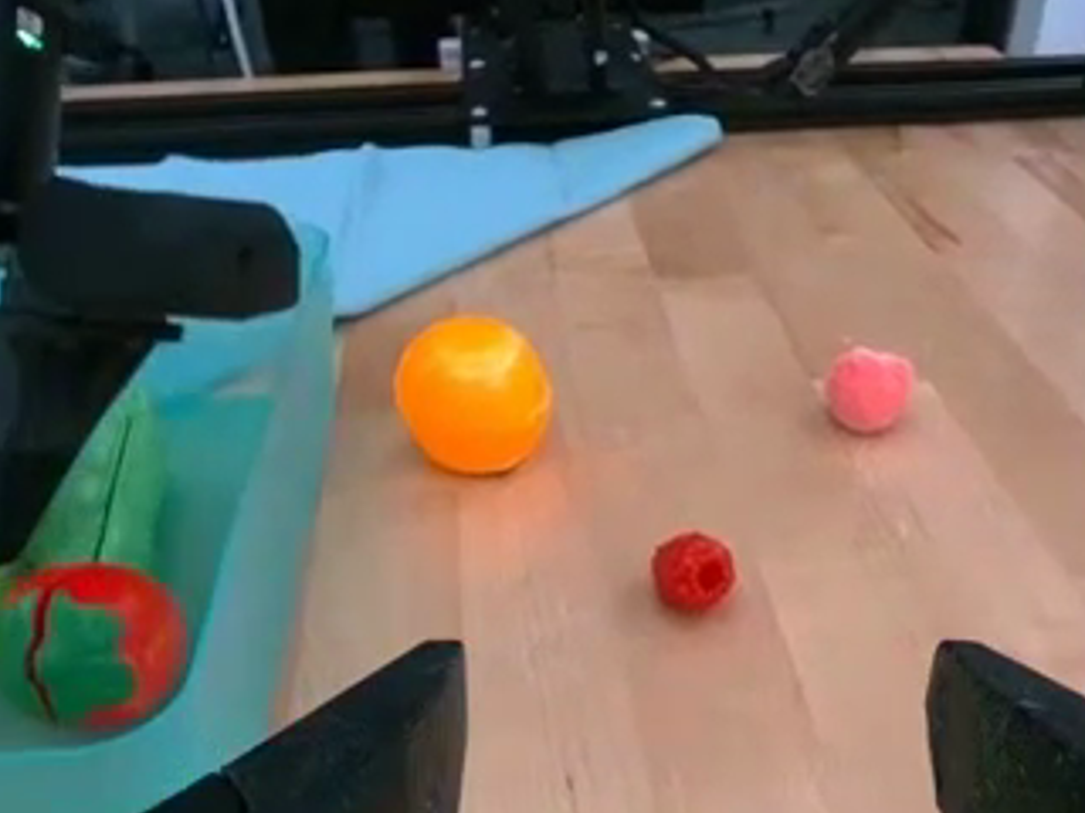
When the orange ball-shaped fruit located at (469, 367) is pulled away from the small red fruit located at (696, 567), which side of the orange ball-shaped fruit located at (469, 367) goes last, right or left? Right.
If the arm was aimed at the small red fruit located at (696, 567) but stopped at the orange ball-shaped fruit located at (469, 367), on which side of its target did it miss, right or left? Left.
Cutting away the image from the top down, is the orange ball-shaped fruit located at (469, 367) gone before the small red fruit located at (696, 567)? Yes.
